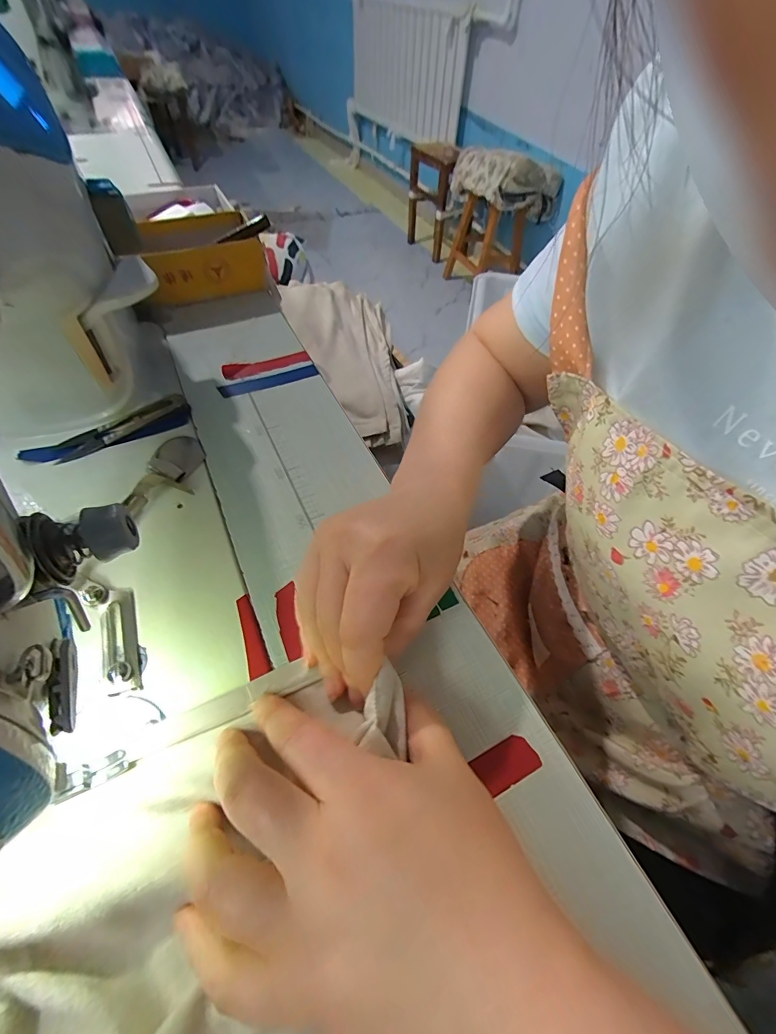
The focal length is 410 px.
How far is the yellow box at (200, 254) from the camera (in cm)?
45.5
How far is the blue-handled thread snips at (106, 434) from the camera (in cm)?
32.3
